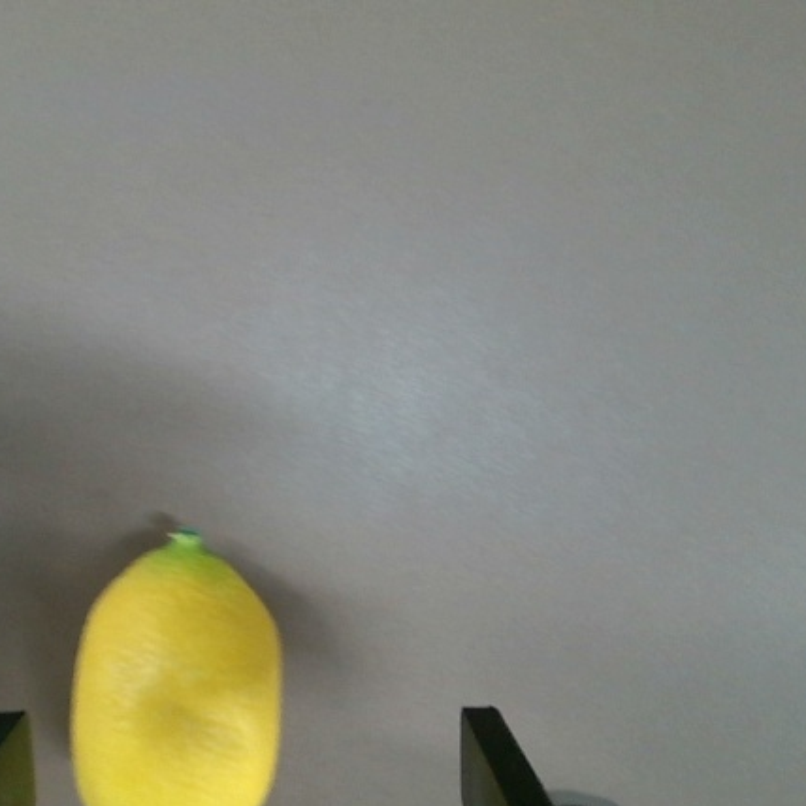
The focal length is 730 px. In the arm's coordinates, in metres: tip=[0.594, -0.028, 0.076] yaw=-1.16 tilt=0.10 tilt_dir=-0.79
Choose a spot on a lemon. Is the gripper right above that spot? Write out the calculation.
Lemon: pixel (176, 669)
Going straight down, the gripper lands at: (245, 681)
Error right in the picture ≈ -0.017 m
Error up in the picture ≈ 0.005 m
Picture right, in the arm's axes = (cos(yaw), sin(yaw)) = (cos(-1.16), sin(-1.16)) = (0.399, -0.917)
Picture up, in the arm's axes = (-sin(yaw), cos(yaw)) = (0.917, 0.399)
Move = error right · picture right + error up · picture up = -0.017 · (0.399, -0.917) + 0.005 · (0.917, 0.399) = (-0.002, 0.018) m
New position = tip + move = (0.594, -0.028) + (-0.002, 0.018) = (0.592, -0.010) m
Distance to move = √((-0.002)² + 0.018²) = 0.018 m
Lined up (within 0.02 m)? 0.018 < 0.02, so yes
